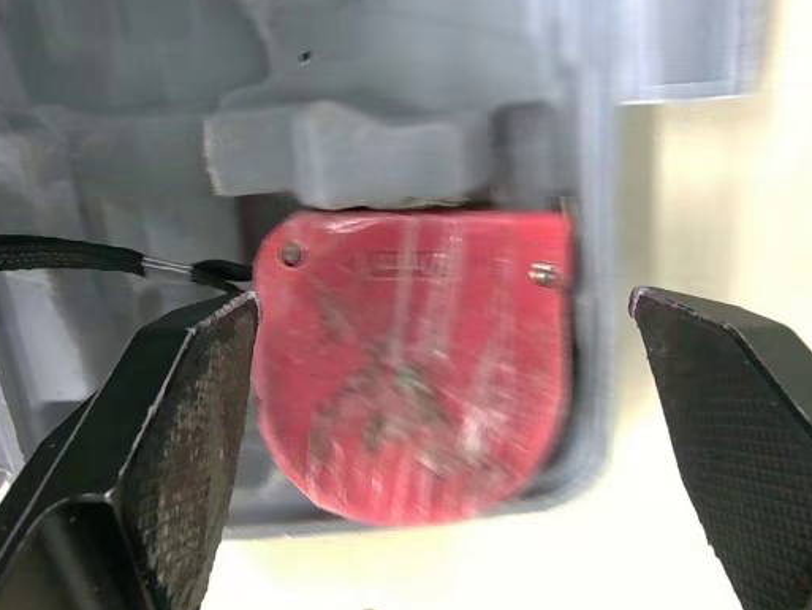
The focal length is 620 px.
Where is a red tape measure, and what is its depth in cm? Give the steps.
Location: (410, 368)
Edges: (413, 211), (413, 525)
Size in the image = 525 - 211 = 314 px
Actual size ≈ 5.7 cm
Depth = focal length × actual size / size in the image = 620 × 5.7 / 314 = 11.3 cm
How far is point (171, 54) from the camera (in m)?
0.110
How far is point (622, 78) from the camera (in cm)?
10.8
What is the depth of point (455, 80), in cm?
11.1
